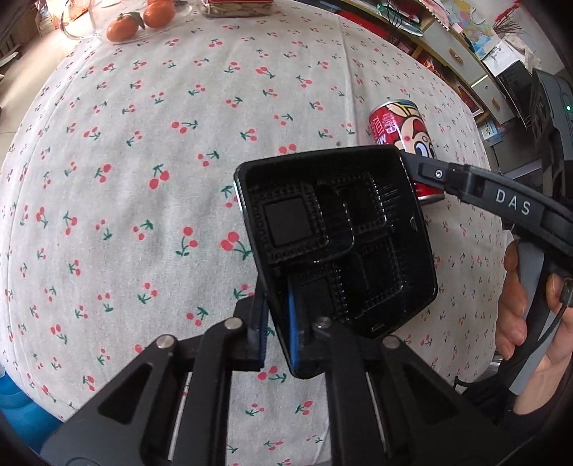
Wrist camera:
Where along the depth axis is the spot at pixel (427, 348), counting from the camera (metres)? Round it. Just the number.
0.15
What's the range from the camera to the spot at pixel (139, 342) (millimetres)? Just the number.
99
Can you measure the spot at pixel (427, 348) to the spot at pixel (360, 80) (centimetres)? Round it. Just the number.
29
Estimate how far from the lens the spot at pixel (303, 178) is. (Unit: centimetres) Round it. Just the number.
12
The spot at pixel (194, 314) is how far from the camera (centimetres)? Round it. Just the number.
11
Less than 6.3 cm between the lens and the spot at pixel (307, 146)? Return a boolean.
false
